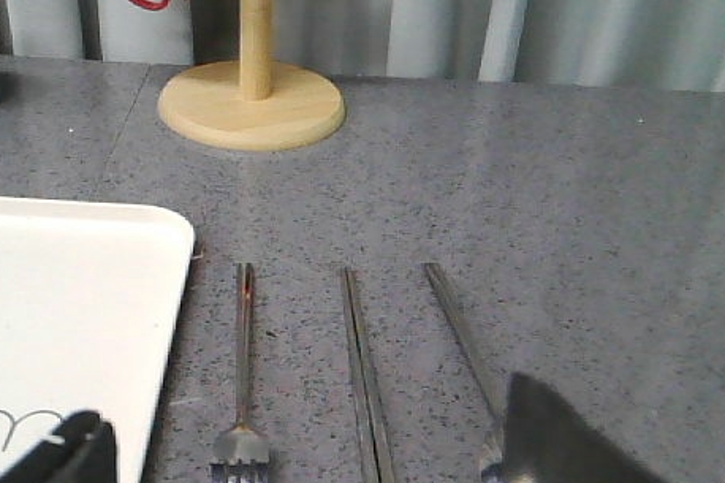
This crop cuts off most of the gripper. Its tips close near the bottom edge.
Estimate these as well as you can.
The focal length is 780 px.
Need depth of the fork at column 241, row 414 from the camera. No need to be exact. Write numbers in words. Thirty-six centimetres.
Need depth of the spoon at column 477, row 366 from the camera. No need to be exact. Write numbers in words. Thirty-nine centimetres.
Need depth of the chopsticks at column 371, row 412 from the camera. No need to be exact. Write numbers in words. Thirty-seven centimetres.
